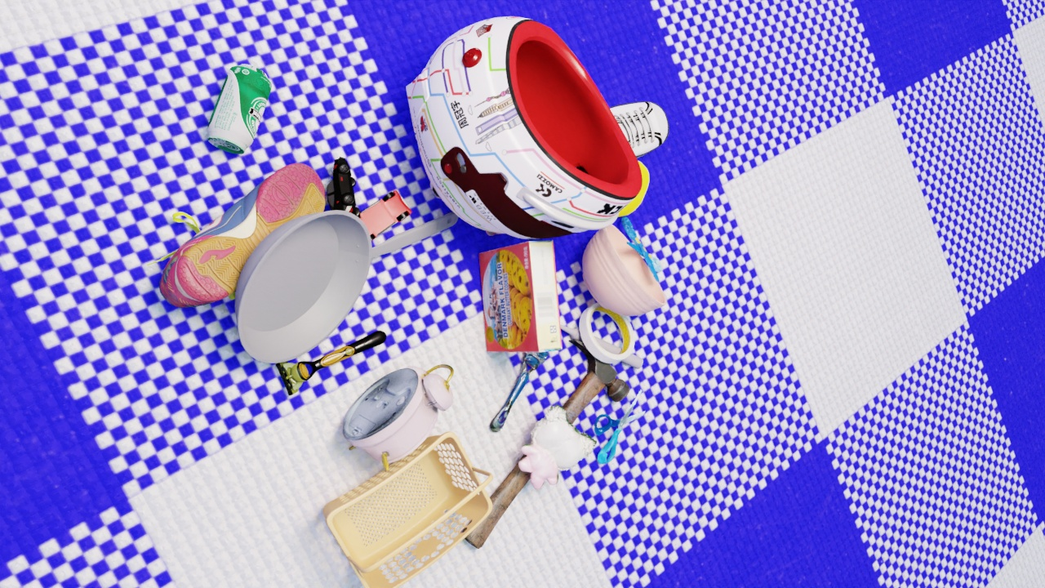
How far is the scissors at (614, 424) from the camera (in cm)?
112.3
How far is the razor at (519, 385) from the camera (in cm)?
107.0
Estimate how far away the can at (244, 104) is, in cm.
90.4
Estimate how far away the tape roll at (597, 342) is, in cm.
112.7
